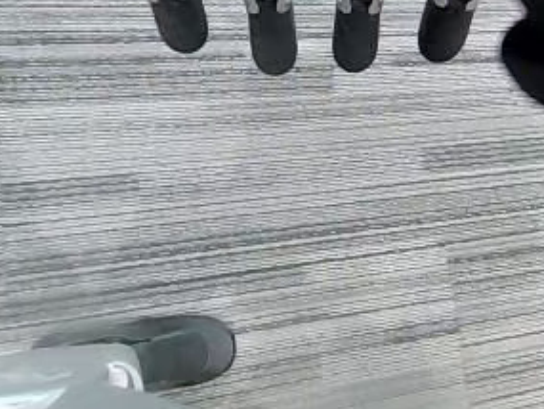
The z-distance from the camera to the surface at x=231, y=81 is 0.619m.
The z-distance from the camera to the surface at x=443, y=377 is 0.639m.
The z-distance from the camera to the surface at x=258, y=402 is 0.604m.
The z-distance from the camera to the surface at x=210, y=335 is 0.589m.
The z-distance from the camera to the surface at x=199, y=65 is 0.615m.
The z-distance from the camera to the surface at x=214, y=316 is 0.603m.
